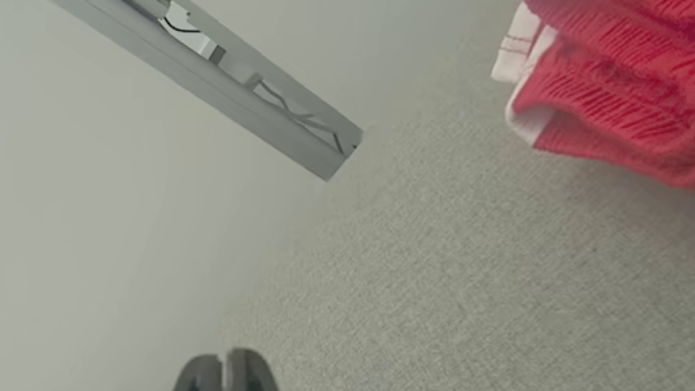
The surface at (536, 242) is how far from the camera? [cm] Roughly 27.1 centimeters.
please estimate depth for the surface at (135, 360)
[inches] Around 32.2 inches.
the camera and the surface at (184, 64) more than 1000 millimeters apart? no
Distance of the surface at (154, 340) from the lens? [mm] 813 millimeters or so.
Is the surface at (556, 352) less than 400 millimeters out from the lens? yes
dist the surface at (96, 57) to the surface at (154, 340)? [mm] Around 352 millimeters.
